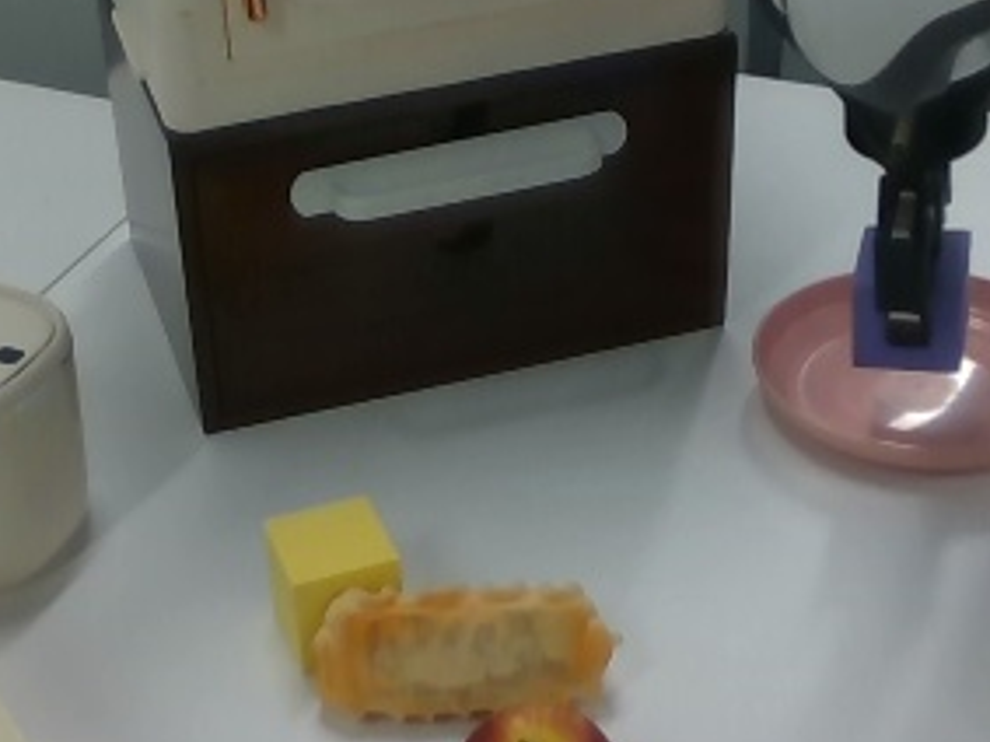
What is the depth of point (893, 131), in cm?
113.0
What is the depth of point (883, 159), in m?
1.143
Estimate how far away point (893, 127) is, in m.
1.129
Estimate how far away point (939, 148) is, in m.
1.131
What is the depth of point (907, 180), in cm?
114.4
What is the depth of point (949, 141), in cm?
113.0
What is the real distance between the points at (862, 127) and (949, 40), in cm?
21.5
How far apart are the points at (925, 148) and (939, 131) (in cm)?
1.2
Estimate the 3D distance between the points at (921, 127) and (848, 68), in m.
0.170
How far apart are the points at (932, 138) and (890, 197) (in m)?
0.042
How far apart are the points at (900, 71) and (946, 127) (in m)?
0.180
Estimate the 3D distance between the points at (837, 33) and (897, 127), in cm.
18.1
